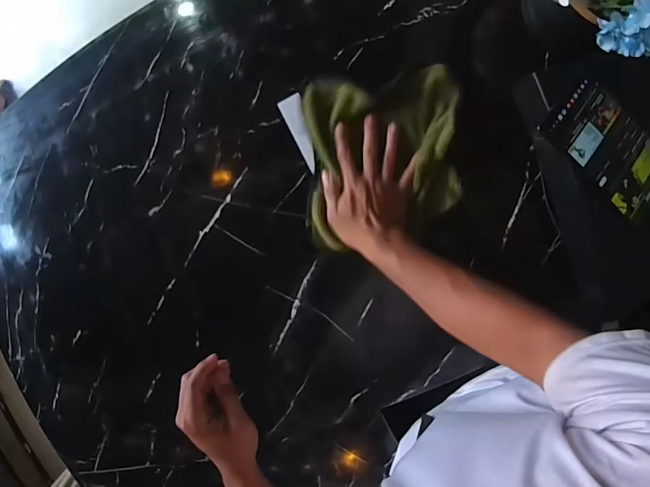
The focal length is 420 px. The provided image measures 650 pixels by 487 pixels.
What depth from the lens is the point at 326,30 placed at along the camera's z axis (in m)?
0.559

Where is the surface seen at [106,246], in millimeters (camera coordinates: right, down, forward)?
(-378, 15, 651)

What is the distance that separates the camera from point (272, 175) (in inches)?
23.38

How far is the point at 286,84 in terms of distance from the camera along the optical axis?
1.879 ft

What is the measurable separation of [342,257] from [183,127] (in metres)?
0.315

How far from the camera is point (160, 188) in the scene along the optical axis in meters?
0.622

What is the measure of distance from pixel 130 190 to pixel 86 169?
10.8 cm

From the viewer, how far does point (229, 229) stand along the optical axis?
0.616 m

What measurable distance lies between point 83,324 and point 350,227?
0.542 meters

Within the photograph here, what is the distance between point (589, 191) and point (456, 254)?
0.212m

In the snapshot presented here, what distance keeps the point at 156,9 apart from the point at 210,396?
602 millimetres

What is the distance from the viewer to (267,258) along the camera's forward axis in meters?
0.613

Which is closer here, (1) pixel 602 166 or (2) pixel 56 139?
(1) pixel 602 166

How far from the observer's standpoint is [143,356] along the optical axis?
672 millimetres

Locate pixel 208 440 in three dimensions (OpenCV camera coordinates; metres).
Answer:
(-0.125, 0.208, 0.392)

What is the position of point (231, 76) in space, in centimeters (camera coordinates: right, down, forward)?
(-14.7, -24.8, 58.4)

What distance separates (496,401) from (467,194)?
289mm

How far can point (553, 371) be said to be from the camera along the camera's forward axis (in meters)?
0.306

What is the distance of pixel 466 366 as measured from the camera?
0.604m
